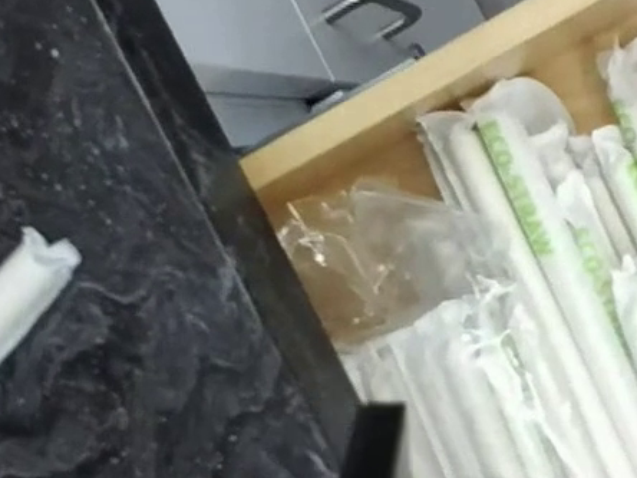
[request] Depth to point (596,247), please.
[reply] 0.399 m.
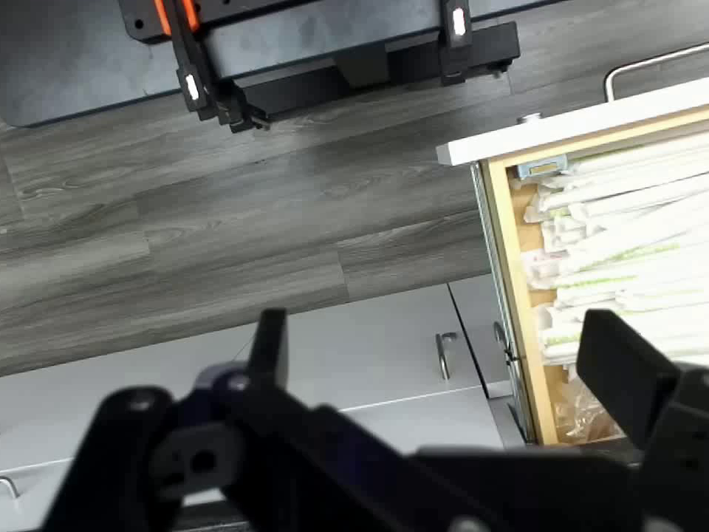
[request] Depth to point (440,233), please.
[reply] 1.193 m.
